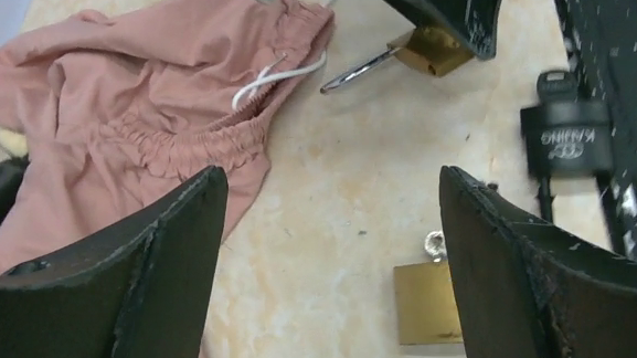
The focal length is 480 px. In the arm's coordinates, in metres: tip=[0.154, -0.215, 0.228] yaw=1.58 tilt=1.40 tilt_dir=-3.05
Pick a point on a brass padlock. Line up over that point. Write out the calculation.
Brass padlock: pixel (426, 308)
Going straight down, the gripper lands at: (468, 287)
Gap right in the image: about -0.025 m
Gap up in the image: about -0.014 m
Image right, in the arm's axes = (cos(yaw), sin(yaw)) = (cos(1.58), sin(1.58)) = (-0.009, 1.000)
Image up, in the arm's axes = (-sin(yaw), cos(yaw)) = (-1.000, -0.009)
Move = gap right * image right + gap up * image up = -0.025 * (-0.009, 1.000) + (-0.014) * (-1.000, -0.009) = (0.014, -0.025) m
Target = tip + move = (0.154, -0.215) + (0.014, -0.025) = (0.168, -0.240) m
Length of the move = sqrt(0.014^2 + (-0.025)^2) = 0.029 m
Lined up to begin with (within 0.02 m)? 0.029 >= 0.02, so no
